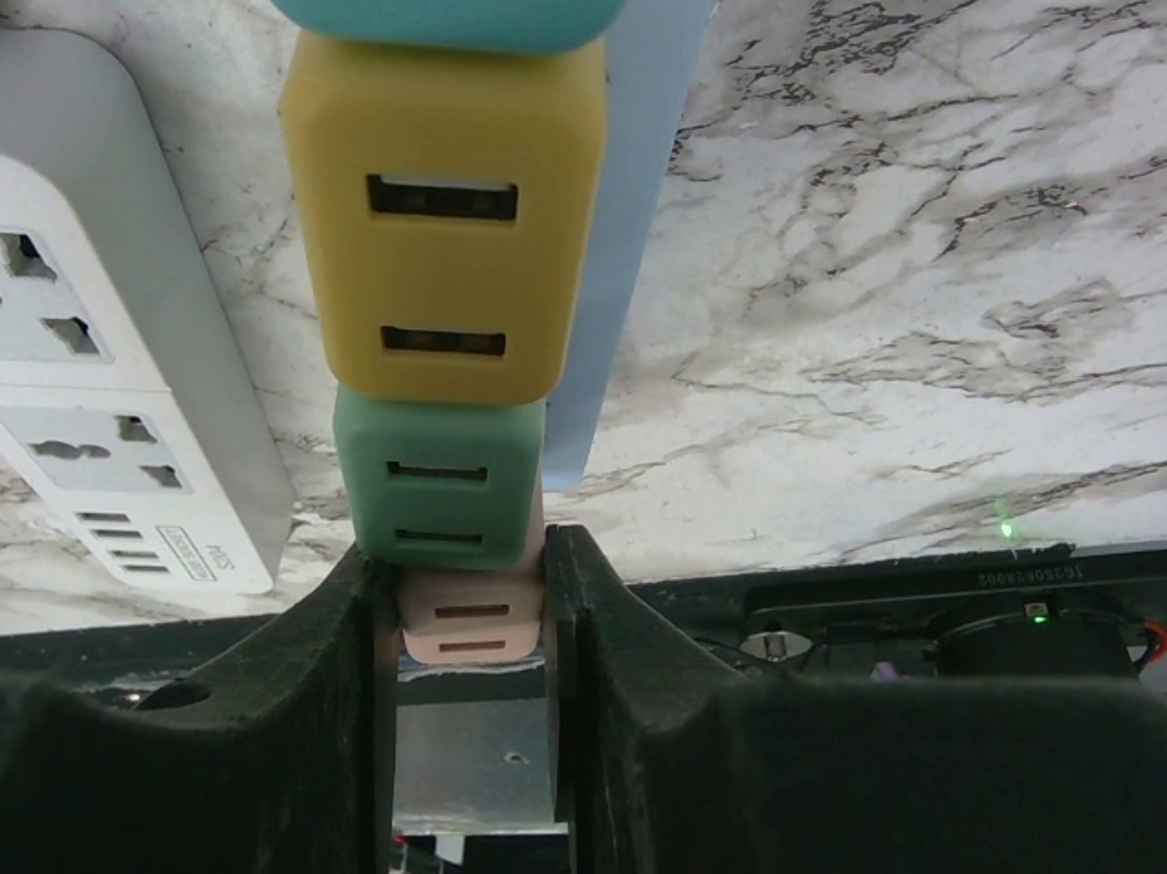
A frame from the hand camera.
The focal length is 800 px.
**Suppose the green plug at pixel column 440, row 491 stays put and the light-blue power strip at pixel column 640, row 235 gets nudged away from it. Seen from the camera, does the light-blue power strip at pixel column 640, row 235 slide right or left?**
right

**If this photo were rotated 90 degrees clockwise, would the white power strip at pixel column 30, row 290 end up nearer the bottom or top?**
top

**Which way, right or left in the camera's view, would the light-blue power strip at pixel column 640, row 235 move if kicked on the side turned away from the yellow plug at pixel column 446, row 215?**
left

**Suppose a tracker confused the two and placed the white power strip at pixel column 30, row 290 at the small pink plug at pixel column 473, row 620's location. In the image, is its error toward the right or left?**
right

